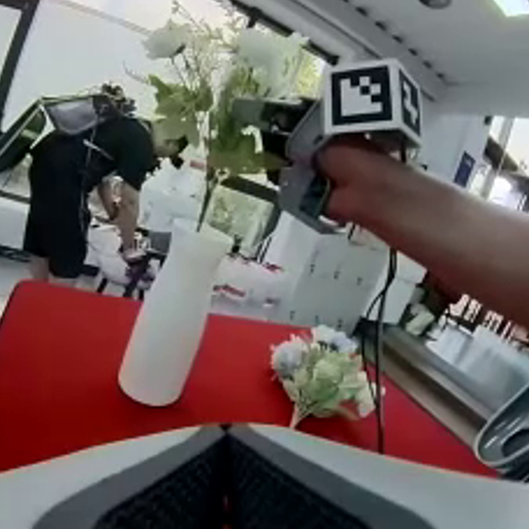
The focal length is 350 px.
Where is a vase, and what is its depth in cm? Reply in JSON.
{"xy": [177, 316], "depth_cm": 41.5}
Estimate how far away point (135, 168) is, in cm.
161.1
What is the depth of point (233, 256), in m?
3.153
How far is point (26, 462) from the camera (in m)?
0.285
